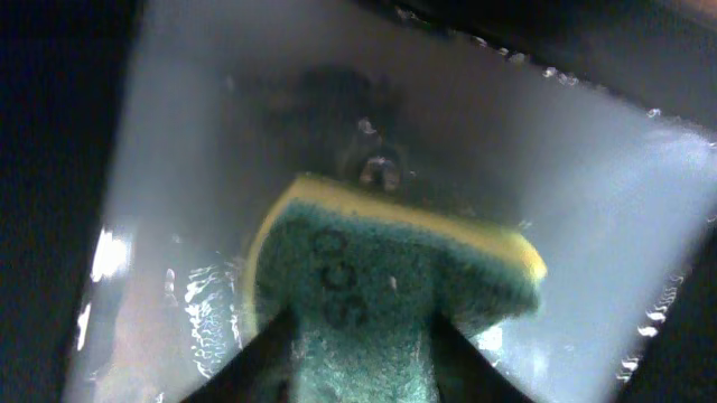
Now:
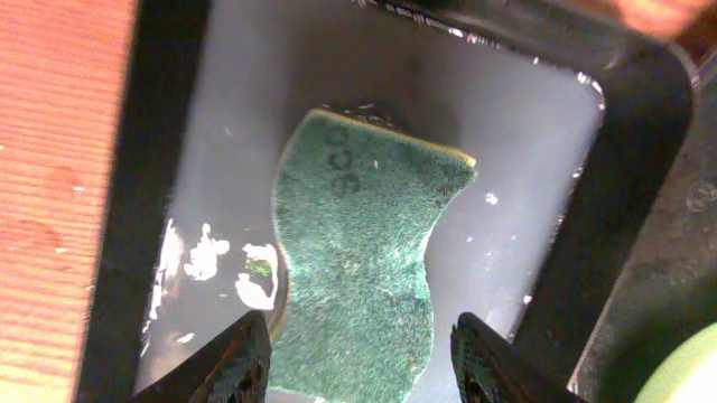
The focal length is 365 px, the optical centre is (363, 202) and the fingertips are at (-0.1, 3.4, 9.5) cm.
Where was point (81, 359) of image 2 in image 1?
out of view
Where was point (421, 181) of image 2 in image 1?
[459, 302]
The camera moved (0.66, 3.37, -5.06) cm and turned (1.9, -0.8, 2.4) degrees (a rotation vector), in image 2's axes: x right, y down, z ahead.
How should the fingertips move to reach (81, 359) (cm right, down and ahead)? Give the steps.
Match in image 1: out of view, so can't triangulate
Depth ≈ 14.0 cm
Right of the camera ≈ -11.0 cm
Down from the camera ≈ 6.1 cm
From the fingertips = (right, down, depth) − fingertips = (-11.0, 6.1, 14.0) − (-0.1, 3.4, 9.5) = (-10.9, 2.7, 4.5) cm
If I closed now, would that point be between the fingertips? no
